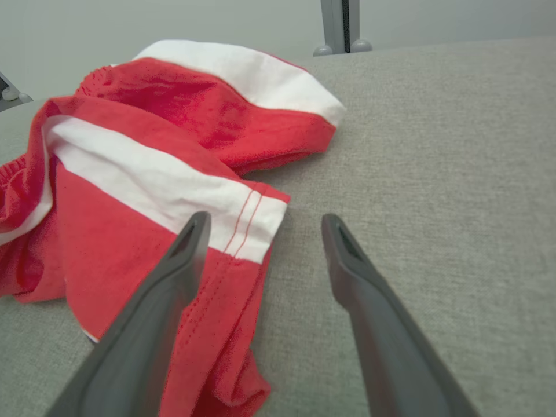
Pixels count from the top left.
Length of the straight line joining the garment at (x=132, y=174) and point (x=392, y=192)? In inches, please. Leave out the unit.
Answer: 5.2
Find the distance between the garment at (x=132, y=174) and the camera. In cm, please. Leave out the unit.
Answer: 12.4
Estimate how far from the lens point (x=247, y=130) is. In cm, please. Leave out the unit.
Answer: 15.8
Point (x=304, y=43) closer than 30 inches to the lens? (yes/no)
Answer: Yes
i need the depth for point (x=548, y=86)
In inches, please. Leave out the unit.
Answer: 7.5
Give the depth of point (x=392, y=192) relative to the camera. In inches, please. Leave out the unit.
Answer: 6.2
